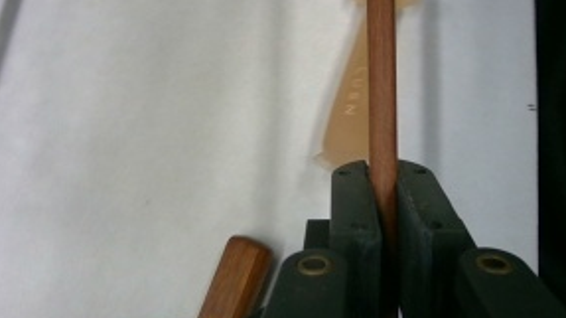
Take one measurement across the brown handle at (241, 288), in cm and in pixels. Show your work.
Real span: about 1.6 cm
Edge pixels: (213, 277), (259, 295)
Apparent span = sqrt((259 - 213)^2 + (295 - 277)^2) = 49 px
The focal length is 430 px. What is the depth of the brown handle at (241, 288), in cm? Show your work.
Depth = focal length * real span / apparent span = 430 * 1.6 / 49 = 14.0 cm
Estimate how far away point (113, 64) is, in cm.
17.4
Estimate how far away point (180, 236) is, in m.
0.156
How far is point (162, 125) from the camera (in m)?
0.167
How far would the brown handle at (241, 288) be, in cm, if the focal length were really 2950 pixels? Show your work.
Depth = focal length * real span / apparent span = 2950 * 1.6 / 49 = 96.3 cm
